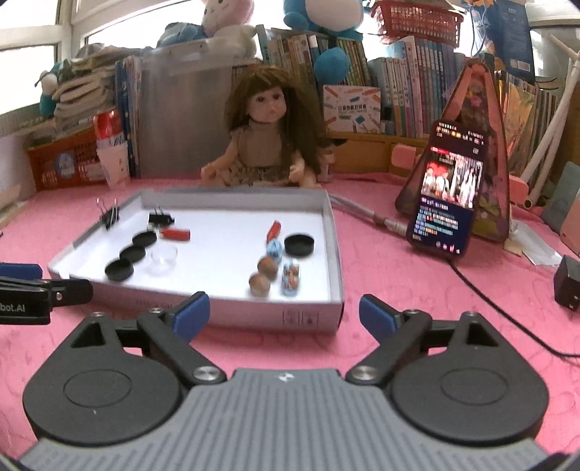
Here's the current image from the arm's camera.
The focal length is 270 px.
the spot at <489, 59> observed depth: 15.3 in
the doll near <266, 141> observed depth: 18.0 in
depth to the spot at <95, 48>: 20.3 in
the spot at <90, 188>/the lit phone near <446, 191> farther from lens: the spot at <90, 188>
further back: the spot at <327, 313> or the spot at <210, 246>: the spot at <210, 246>
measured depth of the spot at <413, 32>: 16.8 in
